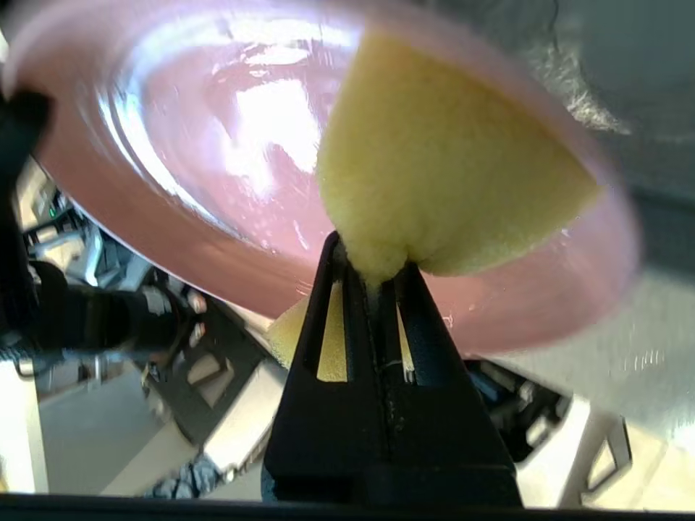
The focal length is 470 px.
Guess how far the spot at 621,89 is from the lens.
Approximately 47.8 cm.
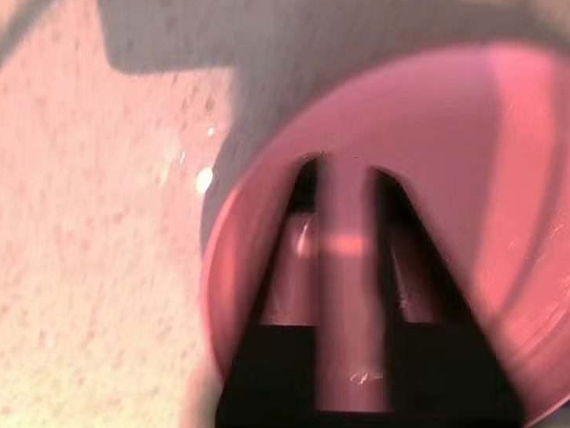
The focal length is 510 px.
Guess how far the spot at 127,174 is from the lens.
Approximately 20.4 cm.
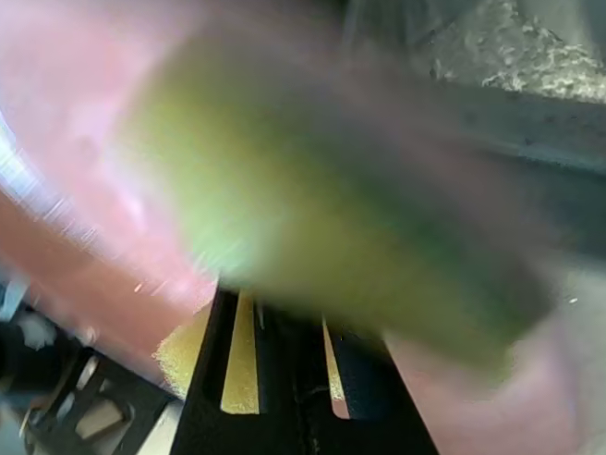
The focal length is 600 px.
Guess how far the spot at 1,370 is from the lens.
Approximately 52.6 cm.
